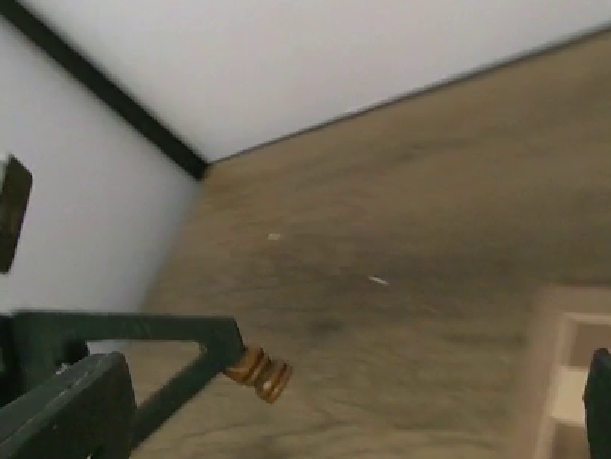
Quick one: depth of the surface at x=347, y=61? 69.1 cm
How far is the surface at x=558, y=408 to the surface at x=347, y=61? 47.6 cm
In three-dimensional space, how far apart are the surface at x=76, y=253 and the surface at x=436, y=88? 51.4 cm
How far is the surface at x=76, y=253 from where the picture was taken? 81.1 cm
